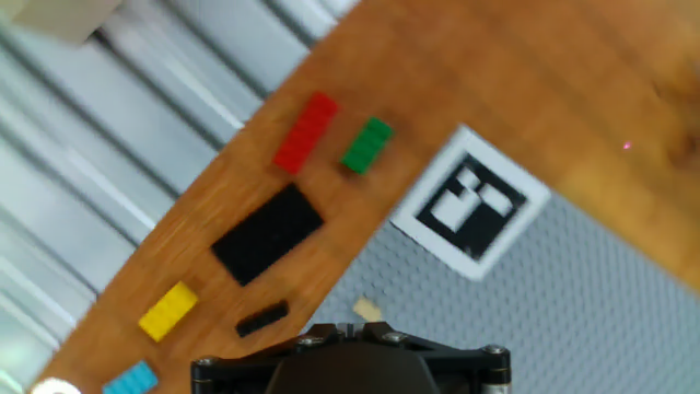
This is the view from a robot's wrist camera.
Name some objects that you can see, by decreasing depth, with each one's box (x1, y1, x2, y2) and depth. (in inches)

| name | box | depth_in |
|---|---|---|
| gray studded baseplate | [310, 195, 700, 394] | 11.9 |
| black rectangular block | [236, 300, 289, 337] | 11.7 |
| black rectangular block | [211, 184, 323, 286] | 11.6 |
| beige toy brick | [353, 297, 382, 323] | 11.6 |
| yellow toy brick | [139, 281, 198, 341] | 11.6 |
| black white marker tag | [390, 126, 550, 280] | 11.6 |
| green toy brick | [341, 117, 393, 174] | 11.1 |
| red toy brick | [273, 92, 338, 175] | 11.0 |

